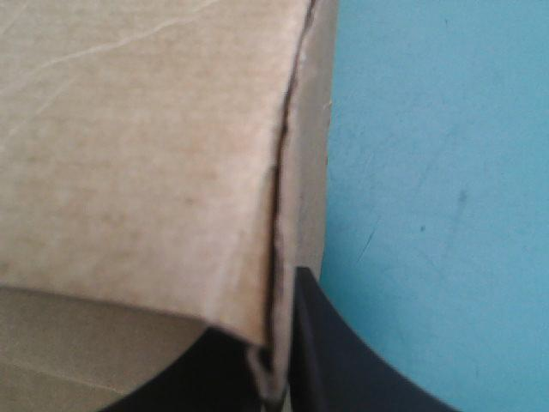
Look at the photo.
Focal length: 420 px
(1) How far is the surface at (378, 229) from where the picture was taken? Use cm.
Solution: 31.7 cm
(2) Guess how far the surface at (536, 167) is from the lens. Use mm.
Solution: 310 mm
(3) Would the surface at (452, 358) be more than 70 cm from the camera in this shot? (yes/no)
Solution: no
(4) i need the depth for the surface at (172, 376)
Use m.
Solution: 0.069 m
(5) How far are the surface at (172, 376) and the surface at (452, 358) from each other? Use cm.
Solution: 27.9 cm
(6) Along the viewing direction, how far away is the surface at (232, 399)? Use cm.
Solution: 6.2 cm
